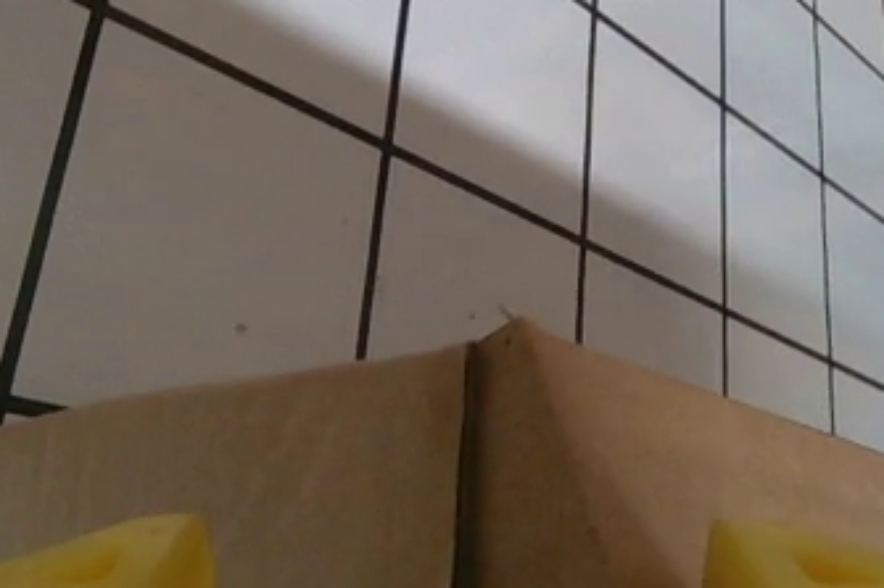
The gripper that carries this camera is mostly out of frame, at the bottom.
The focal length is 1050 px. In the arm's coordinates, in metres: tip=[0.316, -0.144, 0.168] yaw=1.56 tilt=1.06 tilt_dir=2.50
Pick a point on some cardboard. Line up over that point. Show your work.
Cardboard: pixel (317, 473)
Where the gripper would land: (355, 565)
Gap right in the picture ≈ 0.006 m, ignoring height (the point only appears left of the landing spot because of the viewpoint)
Gap up in the picture ≈ 0.010 m
Picture right, in the arm's axes = (cos(yaw), sin(yaw)) = (cos(1.56), sin(1.56)) = (0.011, 1.000)
Picture up, in the arm's axes = (-sin(yaw), cos(yaw)) = (-1.000, 0.011)
Move = gap right × picture right + gap up × picture up = 0.006 × (0.011, 1.000) + 0.010 × (-1.000, 0.011) = (-0.010, 0.006) m
New position = tip + move = (0.316, -0.144) + (-0.010, 0.006) = (0.306, -0.138) m
Length of the move = √((-0.010)² + 0.006²) = 0.012 m
Lined up before moving (within 0.02 m)? 0.012 < 0.02, so yes
